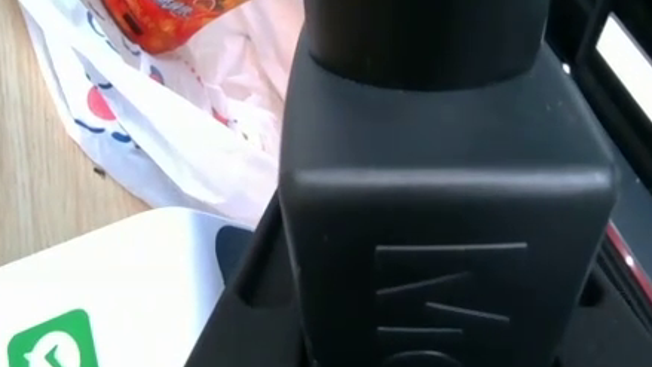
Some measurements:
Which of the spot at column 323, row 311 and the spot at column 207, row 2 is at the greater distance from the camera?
the spot at column 207, row 2
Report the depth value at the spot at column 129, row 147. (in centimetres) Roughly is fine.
~20 centimetres
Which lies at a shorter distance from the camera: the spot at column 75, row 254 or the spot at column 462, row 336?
the spot at column 462, row 336
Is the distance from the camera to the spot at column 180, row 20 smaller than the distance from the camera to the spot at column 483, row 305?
no
